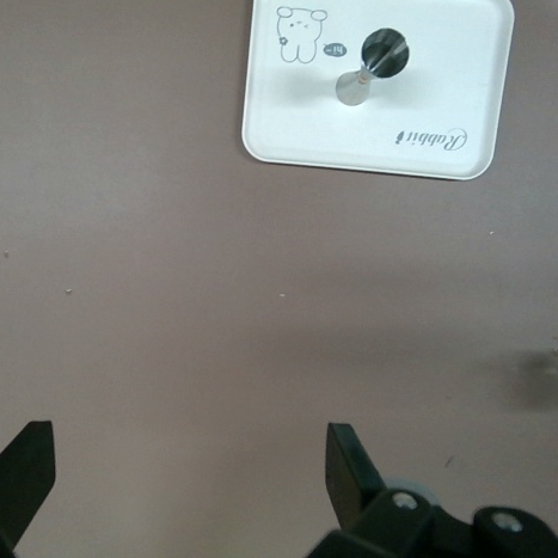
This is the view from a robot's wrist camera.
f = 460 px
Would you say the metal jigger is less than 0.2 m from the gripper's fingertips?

No

